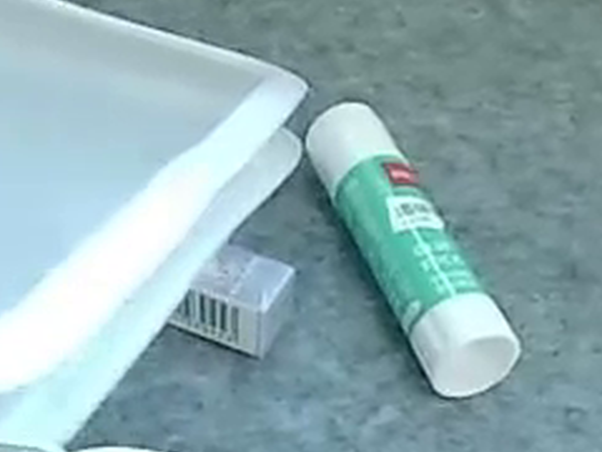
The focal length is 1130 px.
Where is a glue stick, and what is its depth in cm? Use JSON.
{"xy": [410, 267], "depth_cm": 24.5}
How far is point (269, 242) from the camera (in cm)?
27.0
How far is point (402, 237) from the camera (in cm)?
25.0
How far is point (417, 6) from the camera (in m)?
0.334
